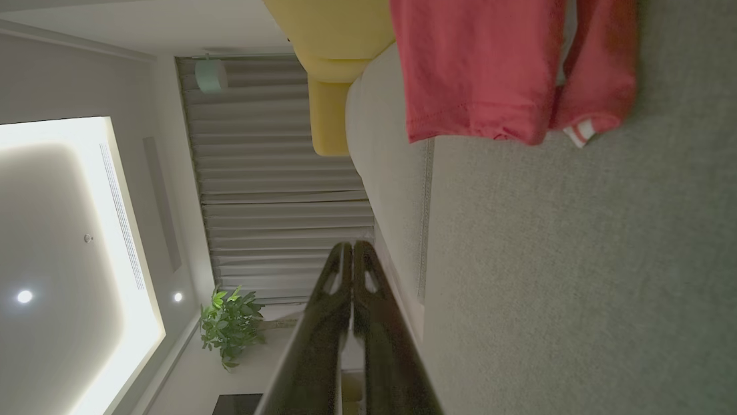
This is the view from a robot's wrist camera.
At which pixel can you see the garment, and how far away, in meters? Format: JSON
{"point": [476, 45], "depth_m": 0.186}

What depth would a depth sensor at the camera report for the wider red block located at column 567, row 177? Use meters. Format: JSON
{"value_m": null}

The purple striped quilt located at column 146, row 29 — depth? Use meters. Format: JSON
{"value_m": null}

